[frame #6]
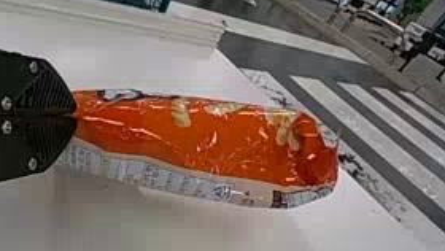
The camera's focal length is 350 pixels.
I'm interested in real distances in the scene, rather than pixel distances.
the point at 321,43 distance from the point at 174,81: 572 centimetres
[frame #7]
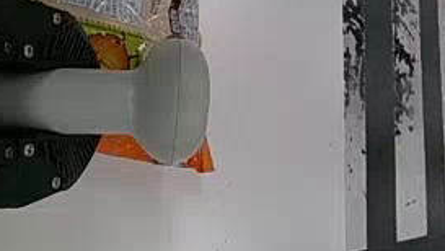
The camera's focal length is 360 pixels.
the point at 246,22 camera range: 40 centimetres
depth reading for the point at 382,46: 213 centimetres
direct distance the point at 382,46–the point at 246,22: 200 centimetres
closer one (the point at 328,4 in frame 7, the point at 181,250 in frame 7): the point at 181,250 in frame 7
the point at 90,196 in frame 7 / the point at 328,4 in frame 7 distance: 41 centimetres
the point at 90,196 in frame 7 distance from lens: 29 centimetres
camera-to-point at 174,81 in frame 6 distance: 52 centimetres
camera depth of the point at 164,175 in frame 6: 25 centimetres
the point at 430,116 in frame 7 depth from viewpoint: 252 centimetres
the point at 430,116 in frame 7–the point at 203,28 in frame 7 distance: 262 centimetres
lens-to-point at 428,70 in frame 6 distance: 607 centimetres
